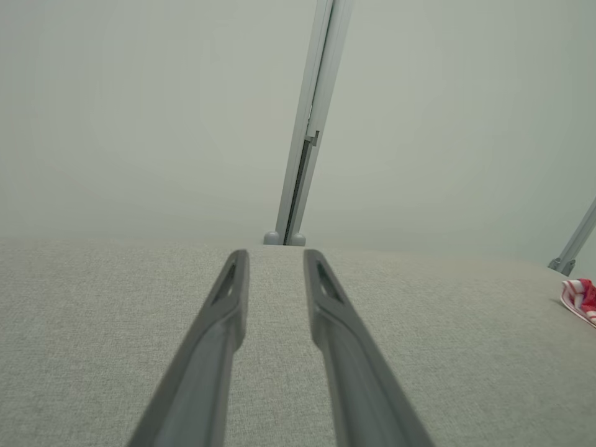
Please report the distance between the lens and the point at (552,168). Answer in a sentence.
The depth is 92.7 cm.
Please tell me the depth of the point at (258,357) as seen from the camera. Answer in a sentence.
It's about 24.3 cm away.
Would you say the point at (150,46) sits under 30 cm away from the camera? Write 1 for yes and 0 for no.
0
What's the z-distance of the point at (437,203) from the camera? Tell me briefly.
Somewhere near 88.5 cm.
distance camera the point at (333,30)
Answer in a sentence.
I'd say 63.4 cm.
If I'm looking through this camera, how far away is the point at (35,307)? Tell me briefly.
24.8 cm from the camera.
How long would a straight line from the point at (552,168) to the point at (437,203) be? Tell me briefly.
About 38.1 cm.
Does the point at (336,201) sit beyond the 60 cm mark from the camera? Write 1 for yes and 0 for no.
1
